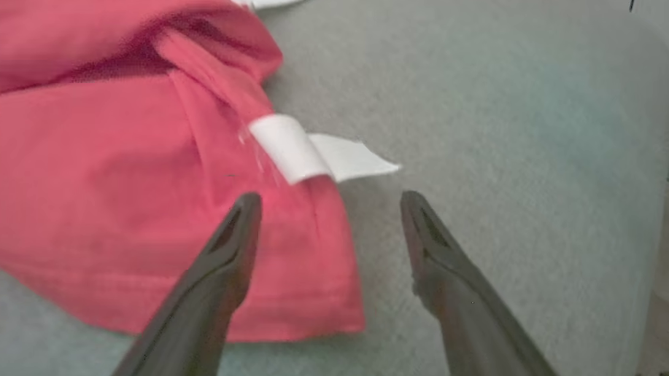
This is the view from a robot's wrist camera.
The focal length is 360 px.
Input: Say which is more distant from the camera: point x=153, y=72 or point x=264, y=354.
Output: point x=153, y=72
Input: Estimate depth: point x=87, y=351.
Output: about 10.9 cm
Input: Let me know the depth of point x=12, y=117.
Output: about 12.8 cm
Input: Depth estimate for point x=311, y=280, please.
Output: about 11.9 cm
